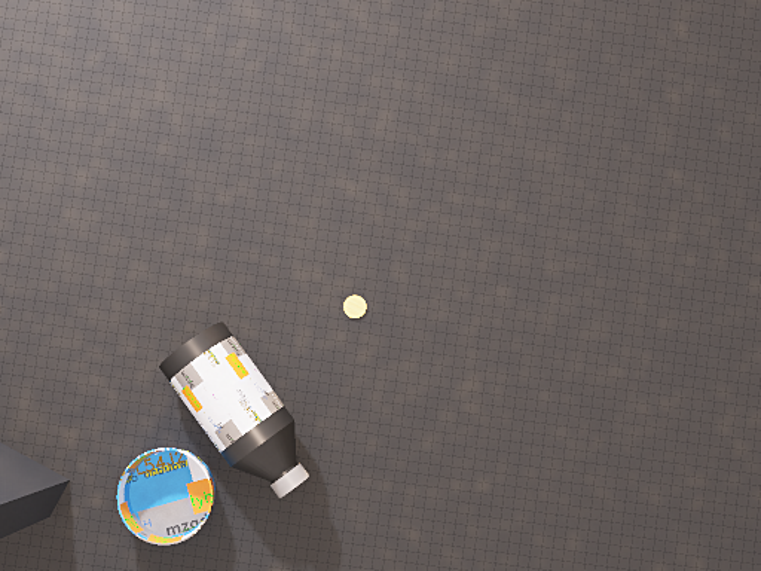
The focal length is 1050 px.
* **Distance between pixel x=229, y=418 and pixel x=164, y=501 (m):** 0.111
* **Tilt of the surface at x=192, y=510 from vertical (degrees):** 90
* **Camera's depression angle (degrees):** 85
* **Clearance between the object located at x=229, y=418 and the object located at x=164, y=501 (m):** 0.018
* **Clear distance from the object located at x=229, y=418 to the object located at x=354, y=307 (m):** 0.089
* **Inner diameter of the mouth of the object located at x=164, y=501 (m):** 0.075
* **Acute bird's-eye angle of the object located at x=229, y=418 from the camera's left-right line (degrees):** 54
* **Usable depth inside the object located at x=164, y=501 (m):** 0.026
